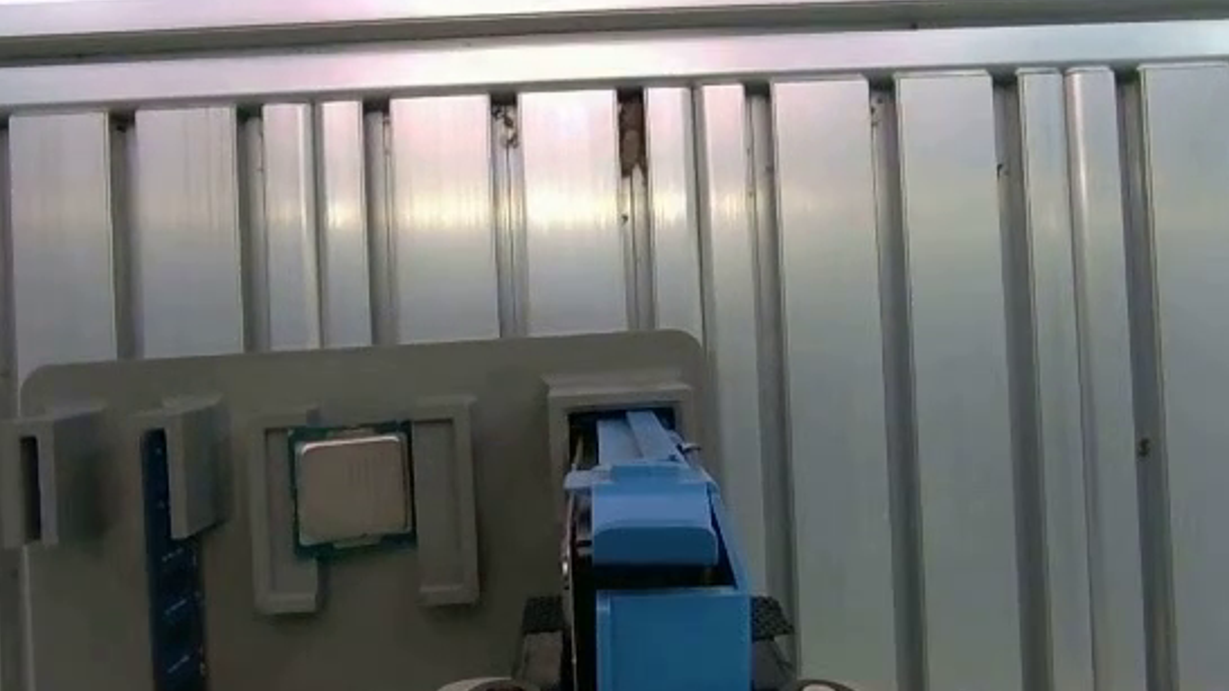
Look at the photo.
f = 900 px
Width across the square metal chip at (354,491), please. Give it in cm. 3.2 centimetres
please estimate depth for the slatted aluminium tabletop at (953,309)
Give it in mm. Approximately 282 millimetres.
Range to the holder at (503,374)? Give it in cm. The holder at (503,374) sits about 26.9 centimetres away.
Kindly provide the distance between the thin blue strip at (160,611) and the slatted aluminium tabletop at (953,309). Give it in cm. The distance is about 25.0 centimetres.
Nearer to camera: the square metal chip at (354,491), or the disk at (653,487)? That's the disk.
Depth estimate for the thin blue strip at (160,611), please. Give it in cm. Close to 24.4 centimetres.
